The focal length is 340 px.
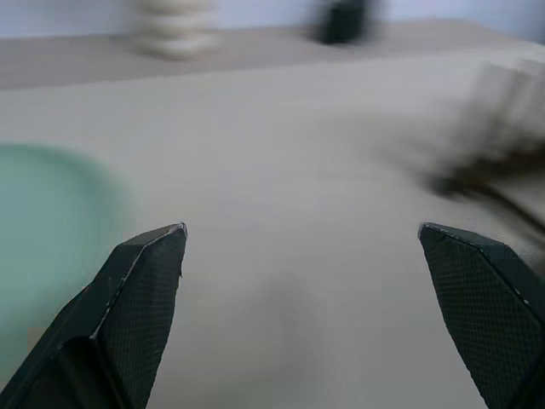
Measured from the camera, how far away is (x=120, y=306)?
0.206 ft

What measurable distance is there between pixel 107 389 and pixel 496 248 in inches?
3.33

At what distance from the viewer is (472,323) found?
76 mm

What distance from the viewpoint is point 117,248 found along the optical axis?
7.6cm

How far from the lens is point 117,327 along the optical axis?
0.201ft

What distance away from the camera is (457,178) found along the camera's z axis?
0.847 ft

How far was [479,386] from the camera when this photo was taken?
0.074m

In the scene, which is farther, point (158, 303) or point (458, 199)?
point (458, 199)

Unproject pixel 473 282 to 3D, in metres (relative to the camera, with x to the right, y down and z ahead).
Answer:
(0.046, 0.018, 0.075)

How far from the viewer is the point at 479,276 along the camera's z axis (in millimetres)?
73

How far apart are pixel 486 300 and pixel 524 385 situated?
0.016m

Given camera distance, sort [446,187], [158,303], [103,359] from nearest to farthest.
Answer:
1. [103,359]
2. [158,303]
3. [446,187]

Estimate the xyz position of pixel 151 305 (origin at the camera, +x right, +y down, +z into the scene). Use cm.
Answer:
(-2.7, 2.2, 7.5)

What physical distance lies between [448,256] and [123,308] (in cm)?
7.7

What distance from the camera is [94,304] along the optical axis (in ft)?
0.200

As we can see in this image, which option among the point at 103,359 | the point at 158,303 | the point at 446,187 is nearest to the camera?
the point at 103,359

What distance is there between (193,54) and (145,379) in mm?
493

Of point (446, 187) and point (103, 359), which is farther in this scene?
point (446, 187)

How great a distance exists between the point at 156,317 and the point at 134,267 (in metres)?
0.016

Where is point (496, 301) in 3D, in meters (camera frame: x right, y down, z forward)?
(0.046, 0.020, 0.068)

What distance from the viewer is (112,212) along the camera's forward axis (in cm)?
20.8
